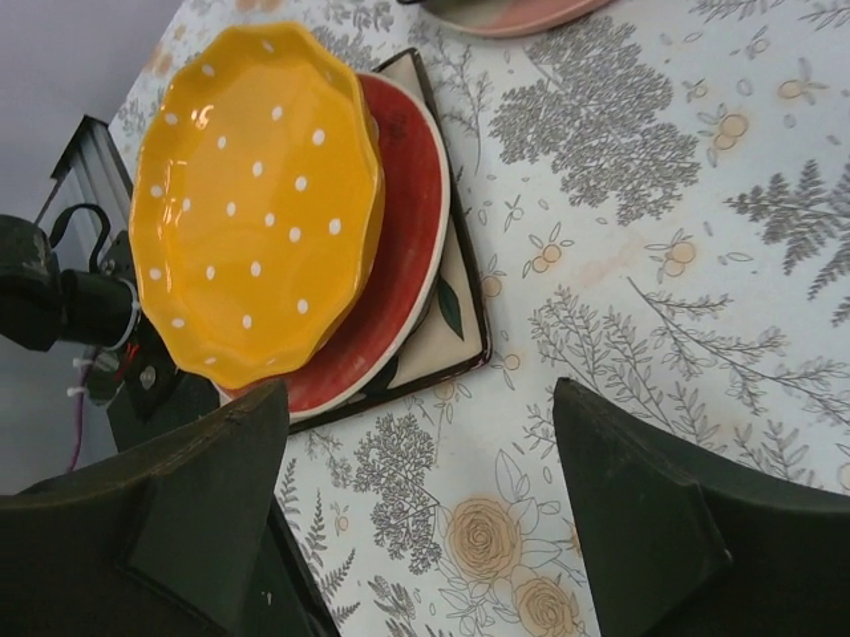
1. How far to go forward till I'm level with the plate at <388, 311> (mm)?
104
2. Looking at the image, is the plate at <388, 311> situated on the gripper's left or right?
left
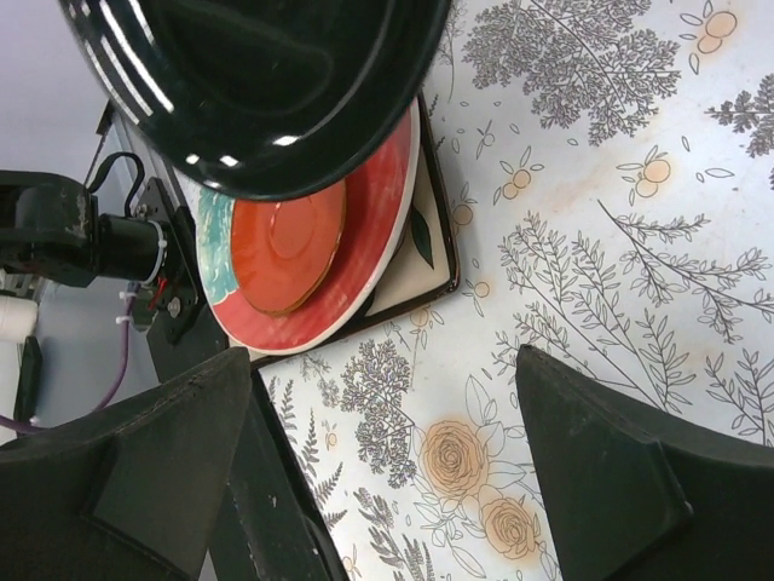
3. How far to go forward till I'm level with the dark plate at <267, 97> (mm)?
56
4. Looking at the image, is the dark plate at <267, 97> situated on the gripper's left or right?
left
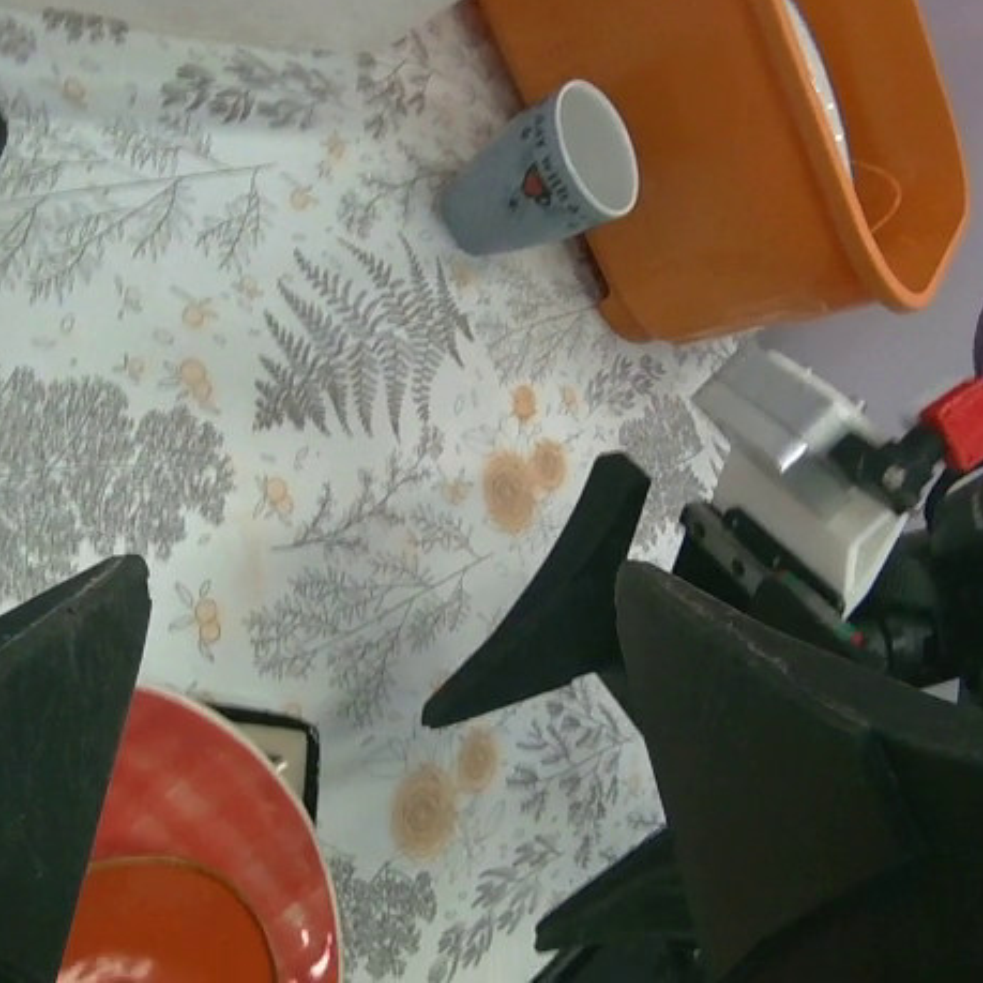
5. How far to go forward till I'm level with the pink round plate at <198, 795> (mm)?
16
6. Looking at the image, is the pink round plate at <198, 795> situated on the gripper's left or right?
left
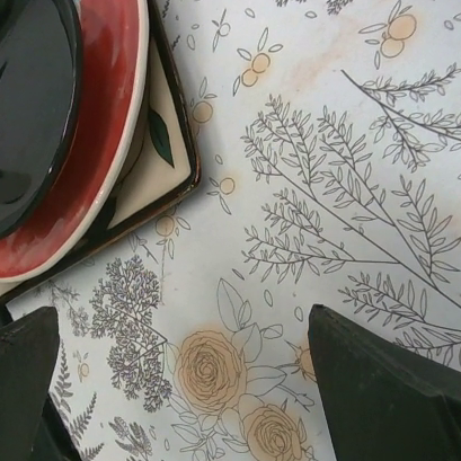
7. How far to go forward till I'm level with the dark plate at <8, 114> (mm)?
149
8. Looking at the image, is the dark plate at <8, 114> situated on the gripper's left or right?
left
